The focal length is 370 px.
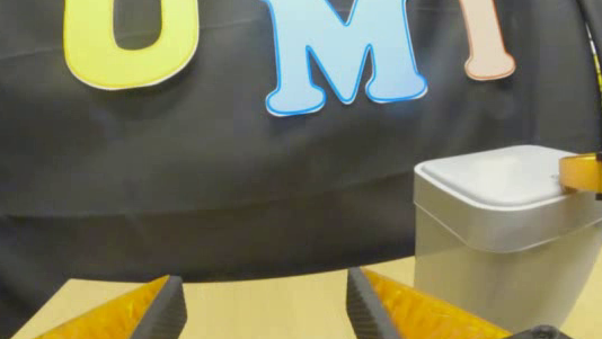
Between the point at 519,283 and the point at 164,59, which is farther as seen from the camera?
the point at 164,59

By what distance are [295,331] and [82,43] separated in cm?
74.6

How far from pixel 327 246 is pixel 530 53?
32.39 inches

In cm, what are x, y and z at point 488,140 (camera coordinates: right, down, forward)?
(48.7, -6.8, 84.1)

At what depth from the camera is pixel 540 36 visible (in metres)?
0.837

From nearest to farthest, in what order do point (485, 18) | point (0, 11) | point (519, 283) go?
point (519, 283)
point (0, 11)
point (485, 18)

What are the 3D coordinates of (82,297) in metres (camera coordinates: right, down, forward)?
(-0.438, 0.327, 0.614)

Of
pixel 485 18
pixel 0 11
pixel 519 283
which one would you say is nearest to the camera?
pixel 519 283

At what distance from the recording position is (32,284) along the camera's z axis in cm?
67.5

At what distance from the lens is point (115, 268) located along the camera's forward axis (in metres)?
0.706

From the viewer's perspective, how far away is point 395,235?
80.9cm

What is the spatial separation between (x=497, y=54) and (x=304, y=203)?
665 millimetres

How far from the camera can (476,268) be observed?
1.046 ft

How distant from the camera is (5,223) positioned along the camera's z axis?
0.632 meters

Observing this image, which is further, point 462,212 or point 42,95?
point 42,95

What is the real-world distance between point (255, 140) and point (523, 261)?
54.6cm

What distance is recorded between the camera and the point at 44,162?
0.629 m

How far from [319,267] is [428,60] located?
1.935 feet

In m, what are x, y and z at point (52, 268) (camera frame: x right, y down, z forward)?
(-0.567, 0.293, 0.678)

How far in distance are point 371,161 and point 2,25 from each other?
0.922 metres

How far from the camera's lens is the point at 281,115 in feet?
2.338

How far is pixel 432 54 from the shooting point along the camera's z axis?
769 mm

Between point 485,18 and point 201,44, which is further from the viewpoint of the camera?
point 485,18
